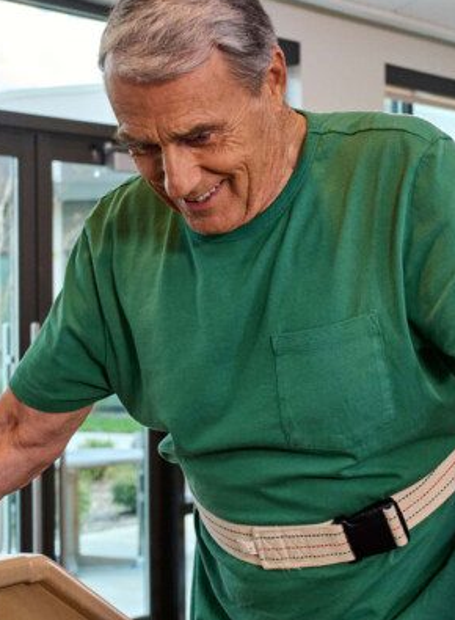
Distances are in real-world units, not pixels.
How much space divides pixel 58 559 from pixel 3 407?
184 inches

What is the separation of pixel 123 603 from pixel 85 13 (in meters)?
2.63

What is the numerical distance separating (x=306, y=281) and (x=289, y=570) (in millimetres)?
311

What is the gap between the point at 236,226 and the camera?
1.57 m

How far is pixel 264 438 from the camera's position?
1.58 m

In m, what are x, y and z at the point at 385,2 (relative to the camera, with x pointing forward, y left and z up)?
(7.51, -0.79, 1.54)

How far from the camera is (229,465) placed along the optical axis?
63.9 inches

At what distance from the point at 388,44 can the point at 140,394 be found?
263 inches

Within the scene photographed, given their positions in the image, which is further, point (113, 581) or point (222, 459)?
point (113, 581)

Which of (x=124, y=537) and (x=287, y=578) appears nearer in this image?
(x=287, y=578)

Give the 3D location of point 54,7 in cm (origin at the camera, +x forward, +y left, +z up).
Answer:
(641, 73, 128)

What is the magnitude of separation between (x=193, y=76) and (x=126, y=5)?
0.35ft

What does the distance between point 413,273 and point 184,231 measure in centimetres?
27

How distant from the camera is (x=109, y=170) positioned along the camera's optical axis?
21.7 ft

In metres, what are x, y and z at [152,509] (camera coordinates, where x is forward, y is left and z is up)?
(6.93, 0.34, -0.91)

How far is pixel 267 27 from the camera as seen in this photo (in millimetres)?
1539

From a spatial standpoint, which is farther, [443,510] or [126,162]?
[126,162]

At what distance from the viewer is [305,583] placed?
161 centimetres

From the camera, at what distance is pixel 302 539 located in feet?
5.23

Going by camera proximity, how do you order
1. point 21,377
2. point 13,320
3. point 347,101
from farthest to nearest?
point 347,101 > point 13,320 > point 21,377

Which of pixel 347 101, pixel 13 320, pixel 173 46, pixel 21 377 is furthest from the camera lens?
pixel 347 101

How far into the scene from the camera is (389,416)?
1555mm

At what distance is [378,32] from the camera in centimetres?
808
